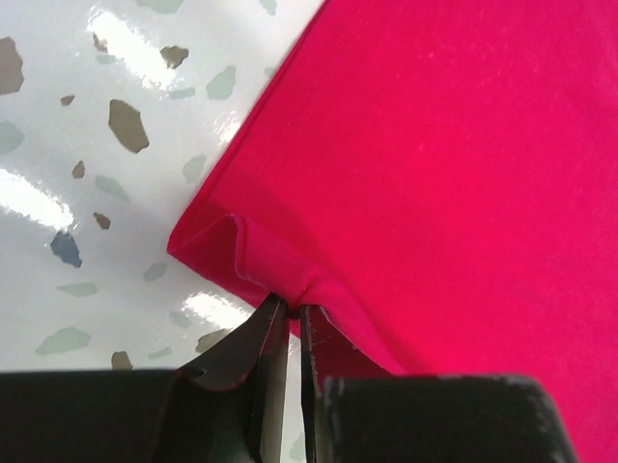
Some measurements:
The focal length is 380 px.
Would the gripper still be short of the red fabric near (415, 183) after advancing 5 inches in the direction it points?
No
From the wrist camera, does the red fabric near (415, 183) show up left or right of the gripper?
Right
